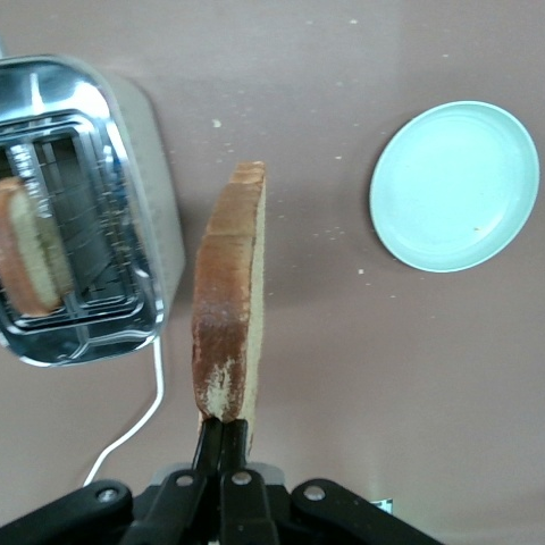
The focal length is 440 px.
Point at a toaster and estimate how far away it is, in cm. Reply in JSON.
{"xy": [61, 125], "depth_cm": 32.0}
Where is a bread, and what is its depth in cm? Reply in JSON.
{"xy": [26, 252], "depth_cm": 31.5}
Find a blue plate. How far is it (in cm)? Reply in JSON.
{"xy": [455, 181], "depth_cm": 52.2}
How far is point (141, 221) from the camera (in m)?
0.35
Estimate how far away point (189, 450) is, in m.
0.65
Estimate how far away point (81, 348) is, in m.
0.38
